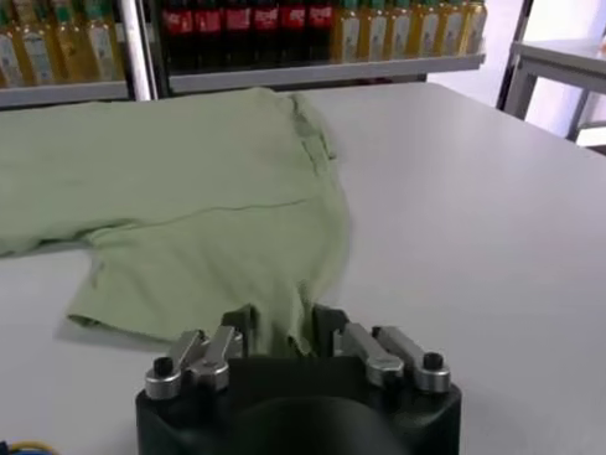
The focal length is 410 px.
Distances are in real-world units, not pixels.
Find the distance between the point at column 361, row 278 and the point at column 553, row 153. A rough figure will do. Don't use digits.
Twenty-nine centimetres.
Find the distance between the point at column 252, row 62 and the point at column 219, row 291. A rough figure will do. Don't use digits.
Ninety-four centimetres.
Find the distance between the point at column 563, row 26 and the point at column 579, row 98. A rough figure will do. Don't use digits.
Forty-two centimetres.
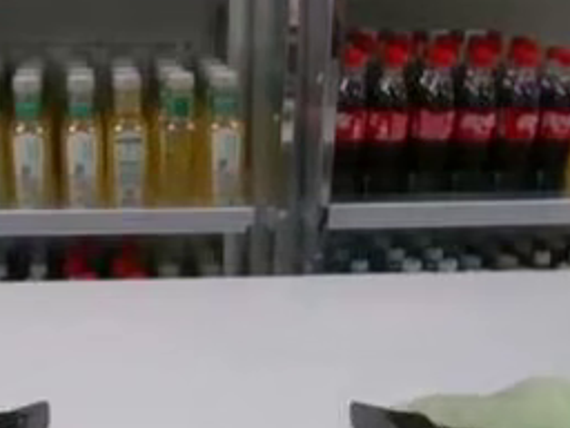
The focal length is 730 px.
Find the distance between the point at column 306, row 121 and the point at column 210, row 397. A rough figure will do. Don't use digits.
Sixty-one centimetres.
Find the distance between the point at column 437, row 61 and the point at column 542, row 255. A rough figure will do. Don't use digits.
Forty-seven centimetres.
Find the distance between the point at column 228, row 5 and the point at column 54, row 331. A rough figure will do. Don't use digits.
One hundred centimetres.
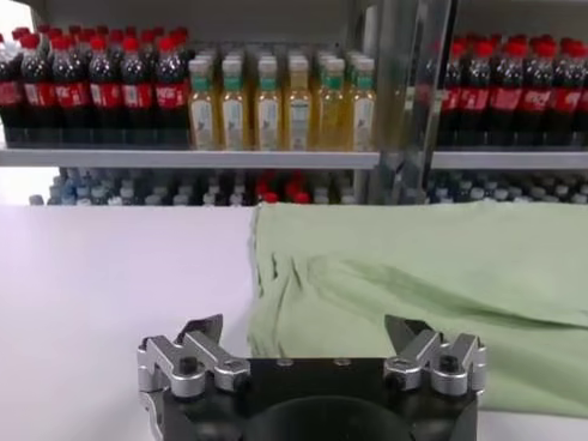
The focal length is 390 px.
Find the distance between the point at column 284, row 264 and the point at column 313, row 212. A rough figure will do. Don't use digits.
Eleven centimetres.
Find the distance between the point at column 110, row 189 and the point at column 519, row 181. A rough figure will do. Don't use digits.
One hundred eighteen centimetres.
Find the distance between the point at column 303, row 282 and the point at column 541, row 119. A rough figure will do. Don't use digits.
Ninety centimetres.
